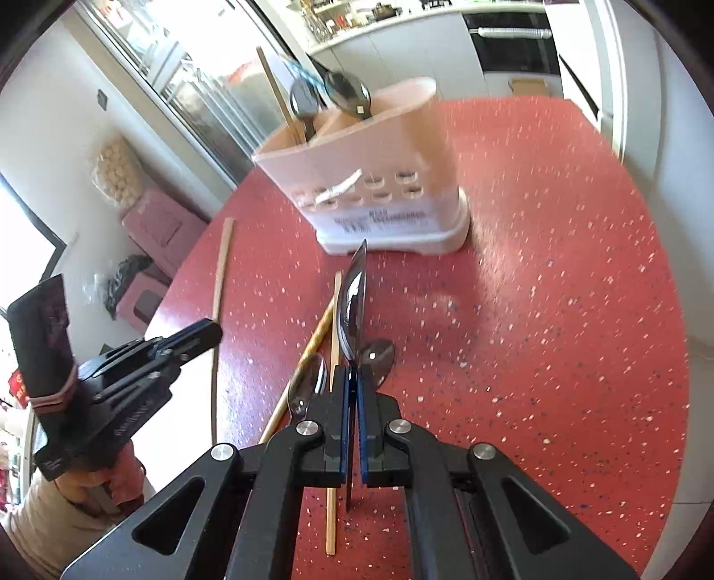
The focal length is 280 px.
Find the table and give the pixel. Answer not visible if you can't see it. Answer: (520, 163)
I want the one farther from the camera, the dark translucent spoon at (353, 303) or the point at (400, 92). Use a full sentence. Answer not visible if you can't see it. Answer: Looking at the dark translucent spoon at (353, 303) and the point at (400, 92), the one further back is the point at (400, 92).
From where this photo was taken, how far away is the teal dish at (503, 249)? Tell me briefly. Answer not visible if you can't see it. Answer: not visible
Locate the holder with one point. Answer not visible if you can't see it. Answer: (370, 178)
